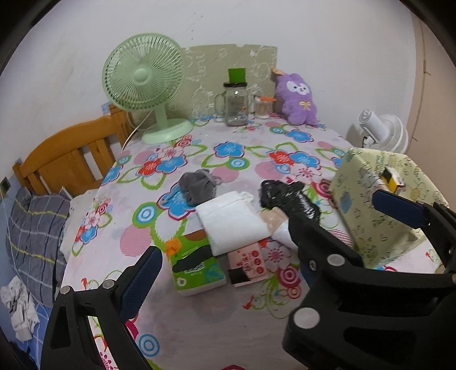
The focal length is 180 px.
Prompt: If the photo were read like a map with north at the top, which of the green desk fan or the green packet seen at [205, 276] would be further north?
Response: The green desk fan

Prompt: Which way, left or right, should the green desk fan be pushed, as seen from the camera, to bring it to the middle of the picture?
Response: Right

